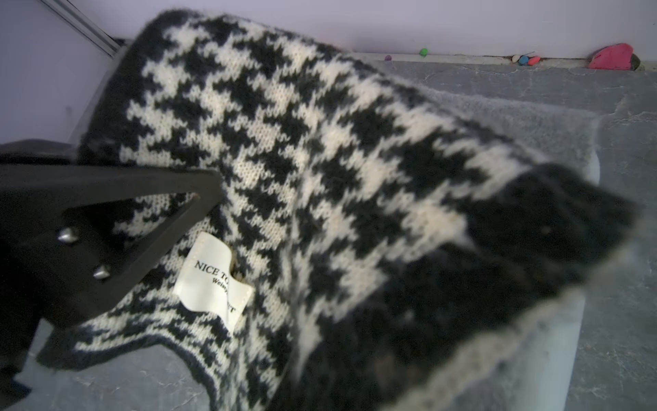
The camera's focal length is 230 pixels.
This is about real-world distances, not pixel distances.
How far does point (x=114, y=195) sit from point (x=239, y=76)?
3.0 inches
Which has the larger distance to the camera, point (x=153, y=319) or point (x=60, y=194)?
point (x=153, y=319)
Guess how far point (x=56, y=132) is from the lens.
18.5 inches
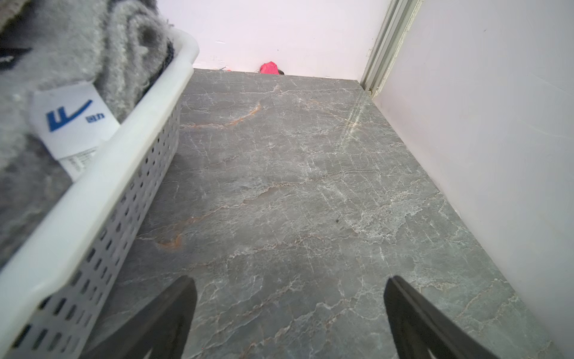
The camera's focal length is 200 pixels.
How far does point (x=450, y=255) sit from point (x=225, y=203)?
9.2 inches
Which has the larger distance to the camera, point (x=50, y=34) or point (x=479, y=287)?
point (x=479, y=287)
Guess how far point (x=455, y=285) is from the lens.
7.3 inches
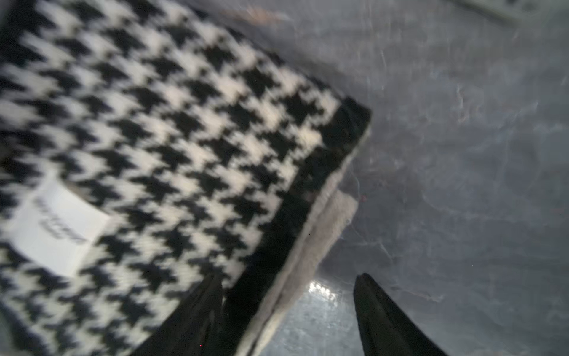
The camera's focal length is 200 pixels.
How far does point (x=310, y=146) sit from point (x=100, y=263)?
5.4 inches
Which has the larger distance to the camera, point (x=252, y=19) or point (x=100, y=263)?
point (x=252, y=19)
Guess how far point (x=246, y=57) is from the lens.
4.6 inches
